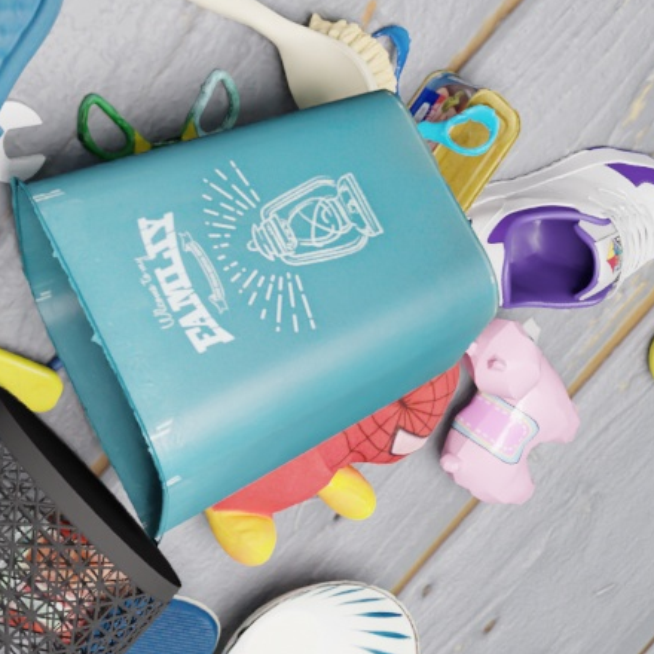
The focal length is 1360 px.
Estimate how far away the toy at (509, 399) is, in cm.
100.5
